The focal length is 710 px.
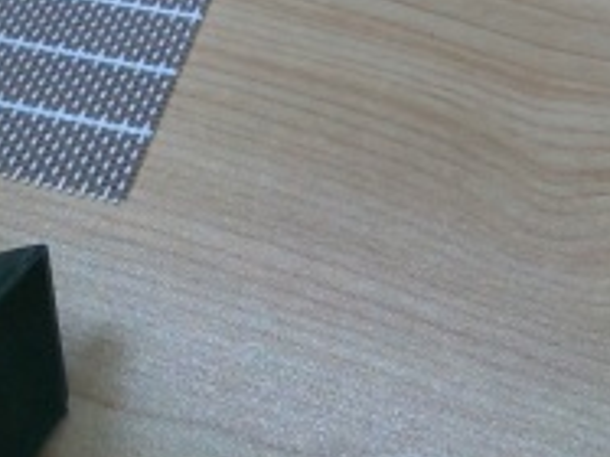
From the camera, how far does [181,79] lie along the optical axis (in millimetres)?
122

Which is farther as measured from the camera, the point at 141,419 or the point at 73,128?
the point at 73,128

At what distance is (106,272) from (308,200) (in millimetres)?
32

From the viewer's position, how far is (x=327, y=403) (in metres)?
0.10

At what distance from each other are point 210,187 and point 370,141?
0.03 metres

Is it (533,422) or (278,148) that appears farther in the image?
(278,148)

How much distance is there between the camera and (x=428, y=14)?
0.13 metres

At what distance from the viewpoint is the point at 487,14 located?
0.13m

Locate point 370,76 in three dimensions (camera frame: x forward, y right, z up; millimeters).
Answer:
(121, 11, 26)

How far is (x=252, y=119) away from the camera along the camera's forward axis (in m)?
0.12

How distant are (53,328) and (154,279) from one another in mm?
24

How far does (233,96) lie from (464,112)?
39mm

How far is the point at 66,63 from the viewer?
125mm

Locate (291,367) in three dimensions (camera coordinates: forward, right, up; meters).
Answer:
(0.099, -0.002, -0.019)

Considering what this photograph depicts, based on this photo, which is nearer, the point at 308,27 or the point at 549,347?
the point at 549,347

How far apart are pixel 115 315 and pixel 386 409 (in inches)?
1.62

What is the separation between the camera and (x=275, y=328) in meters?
0.10

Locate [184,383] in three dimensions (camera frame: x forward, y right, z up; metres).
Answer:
(0.099, -0.017, -0.021)

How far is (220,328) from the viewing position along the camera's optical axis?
0.10 meters

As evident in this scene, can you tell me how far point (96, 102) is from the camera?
121 mm

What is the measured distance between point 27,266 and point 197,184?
0.127ft
